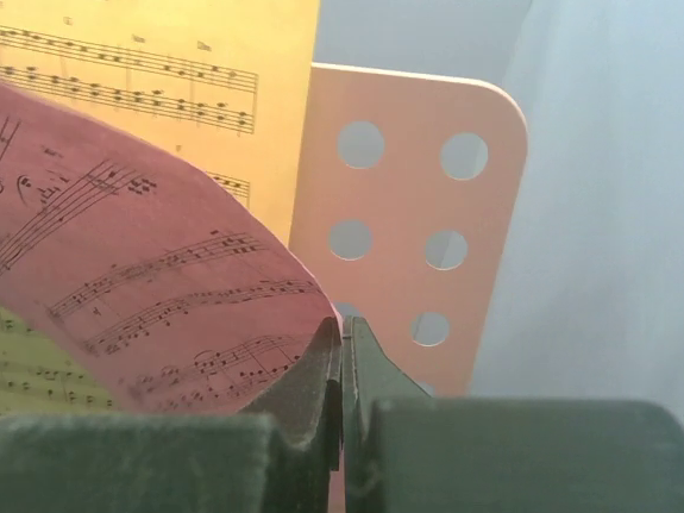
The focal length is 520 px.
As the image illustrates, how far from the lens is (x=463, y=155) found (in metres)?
0.244

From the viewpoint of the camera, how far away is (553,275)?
0.451 meters

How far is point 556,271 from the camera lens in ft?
1.467

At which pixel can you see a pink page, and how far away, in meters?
[82, 255], 0.160 meters

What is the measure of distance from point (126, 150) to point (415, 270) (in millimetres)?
145

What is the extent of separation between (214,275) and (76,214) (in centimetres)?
4.5

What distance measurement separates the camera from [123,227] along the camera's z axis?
15.0 centimetres

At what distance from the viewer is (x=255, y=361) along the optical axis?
164 millimetres

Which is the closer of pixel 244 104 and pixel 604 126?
pixel 244 104

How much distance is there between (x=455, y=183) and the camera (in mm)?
223

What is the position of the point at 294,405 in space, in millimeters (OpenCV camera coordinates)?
(-8, 24, 82)

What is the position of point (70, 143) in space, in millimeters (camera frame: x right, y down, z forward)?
(-72, -30, 138)

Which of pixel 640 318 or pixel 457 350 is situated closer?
pixel 457 350

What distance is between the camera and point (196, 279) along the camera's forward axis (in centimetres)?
15.3

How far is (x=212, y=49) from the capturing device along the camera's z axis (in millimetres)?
194

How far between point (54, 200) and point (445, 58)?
1.291 feet

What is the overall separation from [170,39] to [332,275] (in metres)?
0.119

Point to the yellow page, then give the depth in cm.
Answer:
[154,41], 19.3 cm

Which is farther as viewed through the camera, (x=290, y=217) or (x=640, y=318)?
(x=640, y=318)
